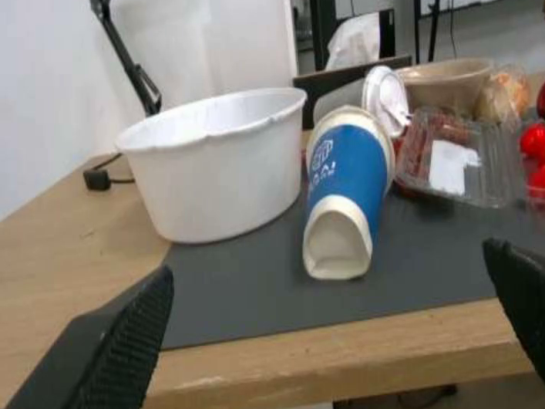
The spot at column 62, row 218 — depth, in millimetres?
550
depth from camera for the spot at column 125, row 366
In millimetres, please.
87
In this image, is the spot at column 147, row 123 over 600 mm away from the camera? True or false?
False.
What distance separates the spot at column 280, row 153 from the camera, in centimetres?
38.2
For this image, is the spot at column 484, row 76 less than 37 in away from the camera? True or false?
True.
